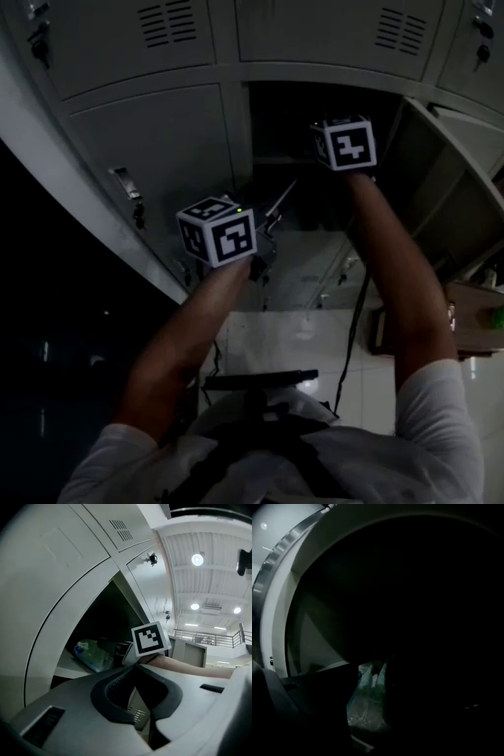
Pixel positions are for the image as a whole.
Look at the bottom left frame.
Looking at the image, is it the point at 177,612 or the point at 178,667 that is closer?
the point at 178,667

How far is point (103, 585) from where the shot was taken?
0.11 meters

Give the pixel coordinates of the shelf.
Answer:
(66, 671)

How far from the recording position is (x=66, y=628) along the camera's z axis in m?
0.08

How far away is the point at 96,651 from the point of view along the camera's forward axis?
0.24 metres

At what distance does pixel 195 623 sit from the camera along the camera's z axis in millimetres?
4165

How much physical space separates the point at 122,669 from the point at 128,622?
244mm

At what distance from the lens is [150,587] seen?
230 millimetres

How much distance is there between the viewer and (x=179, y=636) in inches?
163.06

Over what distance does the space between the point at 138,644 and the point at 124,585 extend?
0.432 ft

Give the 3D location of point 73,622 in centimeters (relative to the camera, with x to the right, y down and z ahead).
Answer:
(-6.6, -0.9, 8.6)

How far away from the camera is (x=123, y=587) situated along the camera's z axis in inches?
6.13

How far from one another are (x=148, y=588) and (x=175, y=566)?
422.0 centimetres

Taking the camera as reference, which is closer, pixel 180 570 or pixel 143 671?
pixel 143 671

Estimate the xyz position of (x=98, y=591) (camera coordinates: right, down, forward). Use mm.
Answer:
(-43, -58, 103)

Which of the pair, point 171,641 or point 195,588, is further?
point 195,588

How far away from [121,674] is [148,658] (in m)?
0.09

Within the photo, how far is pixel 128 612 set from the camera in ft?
0.80
